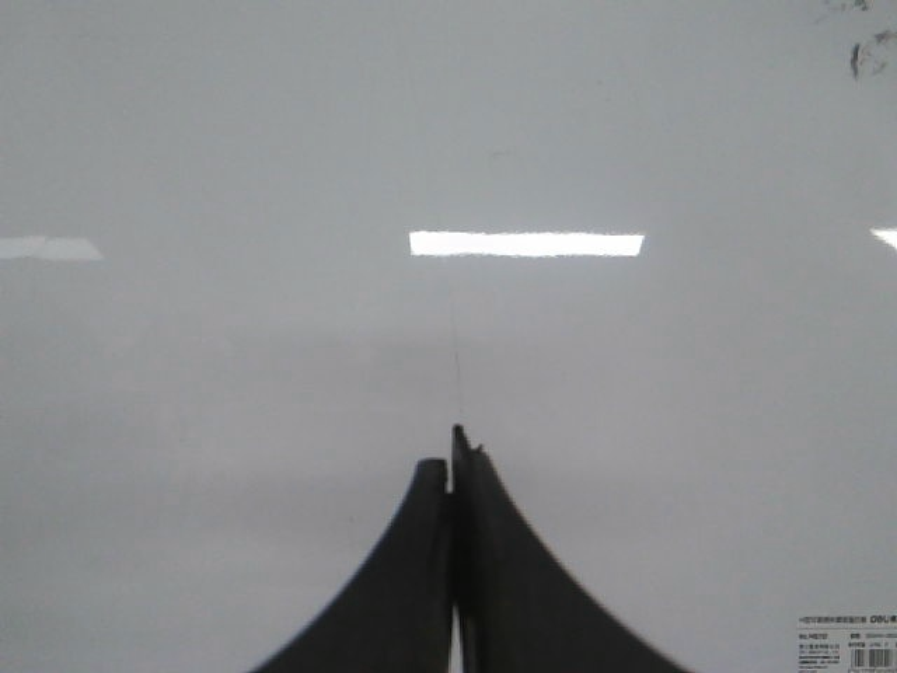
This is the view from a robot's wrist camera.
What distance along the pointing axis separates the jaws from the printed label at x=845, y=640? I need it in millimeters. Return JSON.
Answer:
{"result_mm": 130}
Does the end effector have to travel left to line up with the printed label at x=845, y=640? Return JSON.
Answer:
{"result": false}
